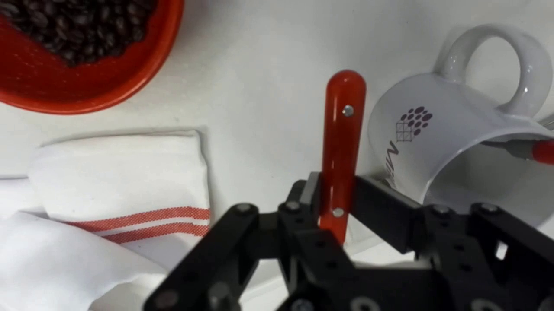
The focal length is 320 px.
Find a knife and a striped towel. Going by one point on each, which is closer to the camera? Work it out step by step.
Knife: at (345, 129), depth ~ 14.7 cm
Striped towel: at (130, 161), depth ~ 26.1 cm
Depths: 14.7 < 26.1
Closer to the camera: knife
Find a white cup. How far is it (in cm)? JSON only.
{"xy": [449, 107], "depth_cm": 18.6}
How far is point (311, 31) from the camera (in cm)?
22.1
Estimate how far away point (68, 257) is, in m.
0.247
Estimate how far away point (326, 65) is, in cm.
23.3
